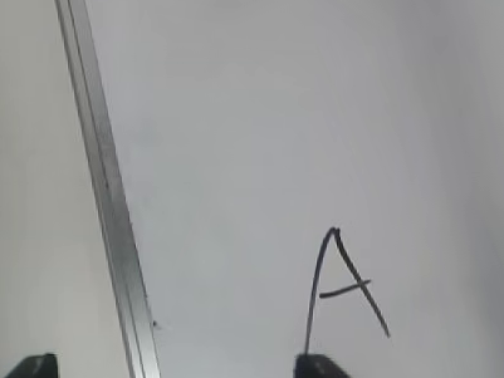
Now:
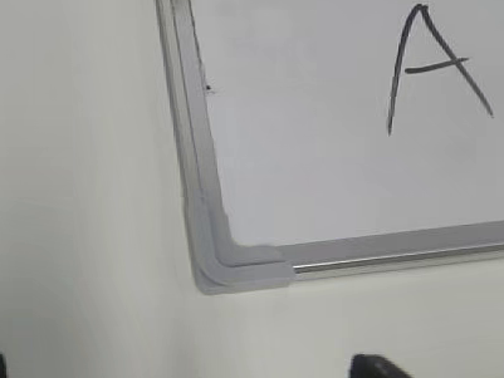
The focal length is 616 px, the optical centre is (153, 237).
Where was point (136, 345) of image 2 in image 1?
out of view
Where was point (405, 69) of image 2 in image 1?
[319, 294]
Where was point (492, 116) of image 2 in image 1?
[388, 337]
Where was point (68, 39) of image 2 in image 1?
[24, 278]
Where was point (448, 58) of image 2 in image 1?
[354, 281]
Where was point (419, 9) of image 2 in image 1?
[332, 232]
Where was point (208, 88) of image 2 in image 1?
[154, 324]
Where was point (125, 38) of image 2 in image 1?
[76, 273]
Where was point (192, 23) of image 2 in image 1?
[137, 256]
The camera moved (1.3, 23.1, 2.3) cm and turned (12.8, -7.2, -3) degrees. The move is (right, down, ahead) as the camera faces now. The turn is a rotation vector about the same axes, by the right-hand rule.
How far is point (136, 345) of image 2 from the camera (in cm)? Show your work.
Same point in image 1: out of view, so can't triangulate
Depth by eye: about 31.1 cm
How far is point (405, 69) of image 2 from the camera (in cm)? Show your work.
Same point in image 1: (319, 294)
Lens distortion: small
With the camera's turn undone = (319, 294) rotated by (-12.8, 7.2, 3) degrees = (409, 456)
Parallax in y = 456 - 69 = 387 px
Pixels from centre = 456 - 237 = 219 px
Depth = (focal length * move down - pixels from centre * move ahead) / parallax = (616 * 23.1 - 219 * 2.3) / 387 = (14229.6 - 503.7) / 387 = 13725.9 / 387 = 35.5 cm
